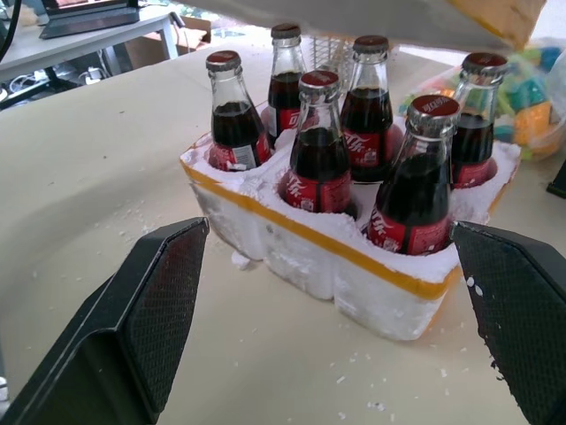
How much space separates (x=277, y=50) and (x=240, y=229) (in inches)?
6.72

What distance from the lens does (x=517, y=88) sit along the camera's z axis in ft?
1.31

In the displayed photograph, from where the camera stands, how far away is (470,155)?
0.26 meters

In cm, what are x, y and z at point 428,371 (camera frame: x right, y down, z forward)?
(11.4, 12.1, 26.1)

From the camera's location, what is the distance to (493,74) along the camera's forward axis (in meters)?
0.23

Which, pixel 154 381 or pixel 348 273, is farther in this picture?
pixel 348 273

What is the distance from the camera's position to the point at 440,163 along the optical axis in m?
0.20

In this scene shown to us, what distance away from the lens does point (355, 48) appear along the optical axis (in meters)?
0.26

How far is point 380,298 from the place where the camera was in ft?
0.78

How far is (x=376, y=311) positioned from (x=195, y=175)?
19.0 cm

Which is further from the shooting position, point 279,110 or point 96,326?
point 279,110

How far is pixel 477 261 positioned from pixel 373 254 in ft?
0.44

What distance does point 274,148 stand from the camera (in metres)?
0.35

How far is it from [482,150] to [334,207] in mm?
119

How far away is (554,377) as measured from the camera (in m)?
0.06

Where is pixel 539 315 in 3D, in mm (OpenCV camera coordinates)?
(51, 20, 67)

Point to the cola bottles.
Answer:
[355, 167]

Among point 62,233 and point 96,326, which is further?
point 62,233
